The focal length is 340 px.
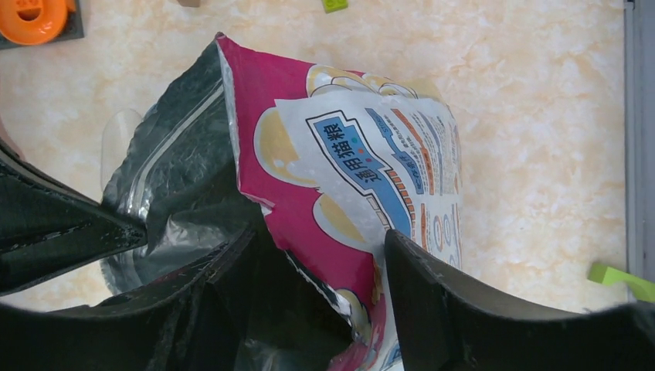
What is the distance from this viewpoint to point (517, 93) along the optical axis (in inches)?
18.33

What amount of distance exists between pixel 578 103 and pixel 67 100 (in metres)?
0.716

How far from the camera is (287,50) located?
46.5 cm

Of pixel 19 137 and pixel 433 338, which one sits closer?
pixel 433 338

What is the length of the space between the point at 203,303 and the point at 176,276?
1.5cm

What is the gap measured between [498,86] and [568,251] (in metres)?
0.248

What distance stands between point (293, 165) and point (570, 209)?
46.7cm

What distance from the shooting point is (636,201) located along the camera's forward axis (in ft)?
1.522

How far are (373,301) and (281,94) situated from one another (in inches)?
4.47

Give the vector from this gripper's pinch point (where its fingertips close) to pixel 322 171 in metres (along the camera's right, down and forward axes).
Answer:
(0.001, -0.028, 0.012)

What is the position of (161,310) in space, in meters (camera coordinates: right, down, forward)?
(-0.031, 0.023, 0.062)

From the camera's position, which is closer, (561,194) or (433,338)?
(433,338)

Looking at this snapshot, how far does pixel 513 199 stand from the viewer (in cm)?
45.9

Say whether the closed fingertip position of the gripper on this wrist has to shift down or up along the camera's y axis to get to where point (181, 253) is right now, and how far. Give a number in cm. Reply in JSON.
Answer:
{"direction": "down", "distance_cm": 2.5}

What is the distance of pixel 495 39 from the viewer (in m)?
0.468

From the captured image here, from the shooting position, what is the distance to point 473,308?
66mm

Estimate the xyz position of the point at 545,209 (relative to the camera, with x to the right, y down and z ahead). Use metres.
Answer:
(0.302, 0.029, 0.459)

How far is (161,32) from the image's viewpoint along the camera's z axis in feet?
1.526

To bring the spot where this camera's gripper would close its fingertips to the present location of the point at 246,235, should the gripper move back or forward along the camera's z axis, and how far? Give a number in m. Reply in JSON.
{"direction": "back", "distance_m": 0.020}

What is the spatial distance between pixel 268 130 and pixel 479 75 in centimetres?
41.0

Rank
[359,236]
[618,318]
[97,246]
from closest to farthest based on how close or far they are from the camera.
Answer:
[618,318]
[359,236]
[97,246]

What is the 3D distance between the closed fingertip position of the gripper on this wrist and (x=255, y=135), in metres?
0.054

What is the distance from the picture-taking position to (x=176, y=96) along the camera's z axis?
185mm

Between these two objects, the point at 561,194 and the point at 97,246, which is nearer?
the point at 97,246

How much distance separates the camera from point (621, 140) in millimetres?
465

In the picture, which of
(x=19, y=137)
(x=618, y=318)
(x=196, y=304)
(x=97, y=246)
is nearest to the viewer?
(x=618, y=318)

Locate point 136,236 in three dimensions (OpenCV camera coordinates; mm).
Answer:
(-125, 32, 217)
